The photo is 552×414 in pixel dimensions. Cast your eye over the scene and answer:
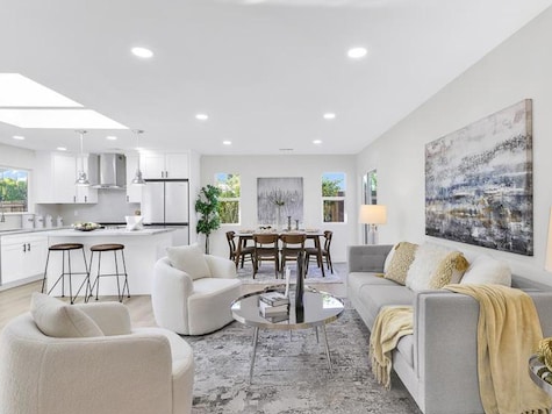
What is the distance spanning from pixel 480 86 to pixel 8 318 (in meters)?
5.69

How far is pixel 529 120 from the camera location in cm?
210

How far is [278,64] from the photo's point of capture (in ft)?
9.33

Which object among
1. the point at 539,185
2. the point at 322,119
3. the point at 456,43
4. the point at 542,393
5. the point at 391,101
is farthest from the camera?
the point at 322,119

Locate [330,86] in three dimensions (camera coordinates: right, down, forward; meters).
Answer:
(0.57, -1.22, 3.32)

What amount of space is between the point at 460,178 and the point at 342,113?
6.12 ft

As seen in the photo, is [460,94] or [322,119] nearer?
[460,94]

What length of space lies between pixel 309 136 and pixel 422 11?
12.2 feet

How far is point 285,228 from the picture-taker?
7.53 metres

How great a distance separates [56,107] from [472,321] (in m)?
4.93

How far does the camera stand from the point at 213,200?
7.39m

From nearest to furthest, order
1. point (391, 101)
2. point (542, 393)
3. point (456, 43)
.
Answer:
point (542, 393)
point (456, 43)
point (391, 101)

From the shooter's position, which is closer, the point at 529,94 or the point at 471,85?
the point at 529,94

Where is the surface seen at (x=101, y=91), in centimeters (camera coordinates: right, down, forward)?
(-179, -119, 356)

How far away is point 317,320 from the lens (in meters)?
2.35

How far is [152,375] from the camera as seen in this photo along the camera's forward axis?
1685 mm

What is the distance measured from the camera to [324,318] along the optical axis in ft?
7.85

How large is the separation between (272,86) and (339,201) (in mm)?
4857

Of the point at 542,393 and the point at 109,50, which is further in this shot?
the point at 109,50

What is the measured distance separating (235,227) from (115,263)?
3.13 m

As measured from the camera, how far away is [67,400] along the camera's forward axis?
1.54m

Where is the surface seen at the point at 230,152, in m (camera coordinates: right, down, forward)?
(-0.98, -1.21, 7.48)

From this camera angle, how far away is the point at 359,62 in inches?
108
